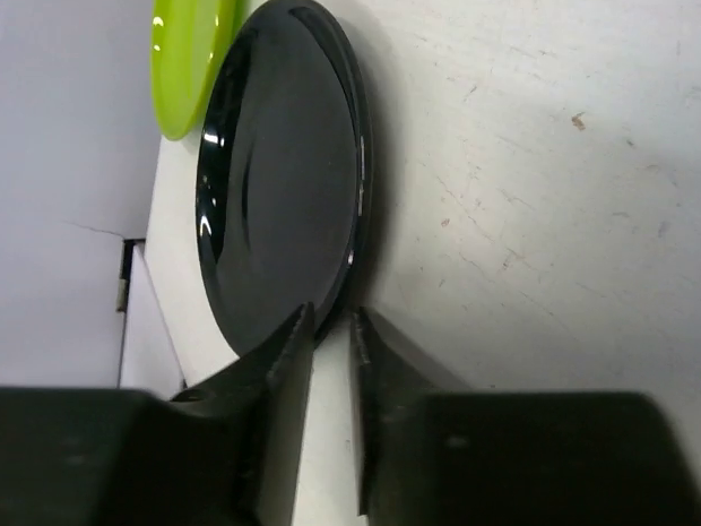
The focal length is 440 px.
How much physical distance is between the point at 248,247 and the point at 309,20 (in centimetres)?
10.7

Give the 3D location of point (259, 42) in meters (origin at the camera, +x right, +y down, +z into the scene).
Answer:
(-0.041, -0.099, 0.198)

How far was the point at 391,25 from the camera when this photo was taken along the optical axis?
145 mm

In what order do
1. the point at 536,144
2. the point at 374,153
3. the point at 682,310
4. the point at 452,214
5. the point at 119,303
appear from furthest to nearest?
the point at 119,303 → the point at 374,153 → the point at 452,214 → the point at 536,144 → the point at 682,310

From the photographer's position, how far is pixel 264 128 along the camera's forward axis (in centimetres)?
20.8

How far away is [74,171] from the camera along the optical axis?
0.41 m

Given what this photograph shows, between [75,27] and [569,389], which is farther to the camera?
[75,27]

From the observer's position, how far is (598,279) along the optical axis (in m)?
0.09

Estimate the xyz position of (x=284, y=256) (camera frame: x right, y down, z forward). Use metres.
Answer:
(-0.029, -0.003, 0.192)

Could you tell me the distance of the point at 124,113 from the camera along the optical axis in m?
0.40

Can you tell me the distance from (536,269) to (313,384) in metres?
0.11

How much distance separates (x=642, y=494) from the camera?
0.094ft

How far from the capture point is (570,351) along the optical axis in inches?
3.82

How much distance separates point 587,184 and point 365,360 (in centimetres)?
6.1

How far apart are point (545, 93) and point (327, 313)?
0.09 meters

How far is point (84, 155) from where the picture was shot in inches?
15.96

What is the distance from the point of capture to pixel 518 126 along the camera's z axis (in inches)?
4.24

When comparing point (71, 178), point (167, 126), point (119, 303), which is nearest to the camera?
point (167, 126)

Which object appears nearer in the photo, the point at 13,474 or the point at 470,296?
the point at 13,474

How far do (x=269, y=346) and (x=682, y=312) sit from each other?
84mm

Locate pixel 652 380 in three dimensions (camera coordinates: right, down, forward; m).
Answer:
(0.058, 0.023, 0.084)

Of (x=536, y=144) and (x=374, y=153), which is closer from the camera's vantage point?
(x=536, y=144)

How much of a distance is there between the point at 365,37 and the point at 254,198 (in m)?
0.09
